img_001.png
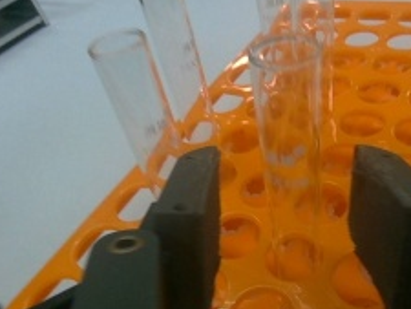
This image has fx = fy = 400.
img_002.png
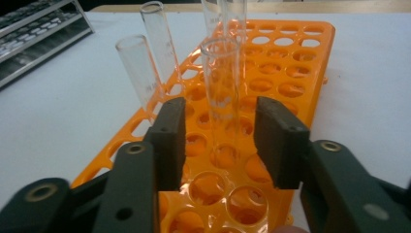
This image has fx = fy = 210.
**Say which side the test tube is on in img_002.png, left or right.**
left

